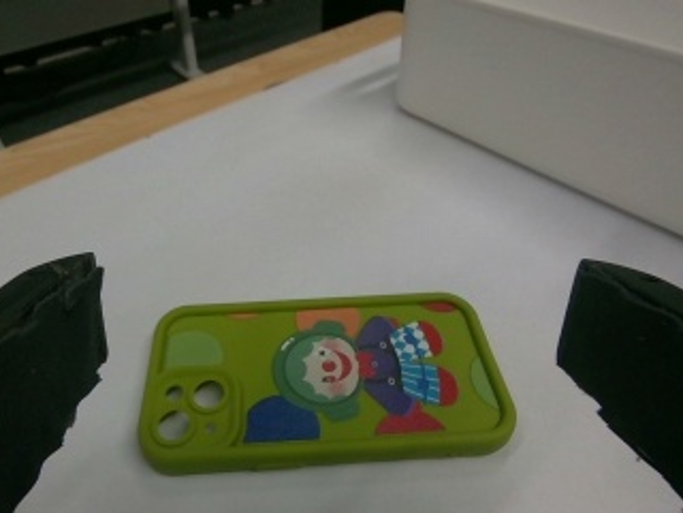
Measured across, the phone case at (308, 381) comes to 3 in.
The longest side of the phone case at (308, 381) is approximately 6 in.
